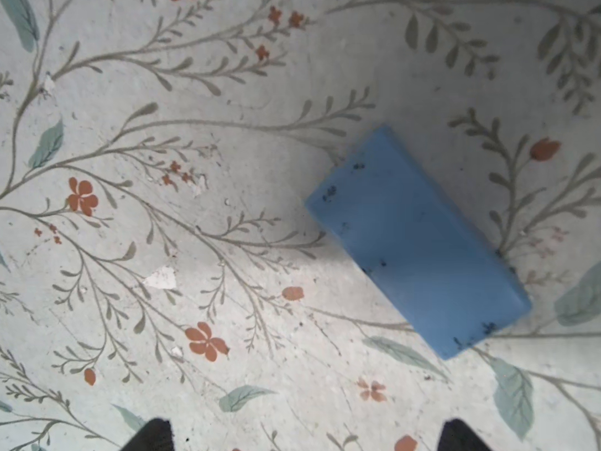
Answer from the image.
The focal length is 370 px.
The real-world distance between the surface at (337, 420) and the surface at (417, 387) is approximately 37mm.
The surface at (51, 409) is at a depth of 211mm.
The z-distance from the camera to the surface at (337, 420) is 148mm.
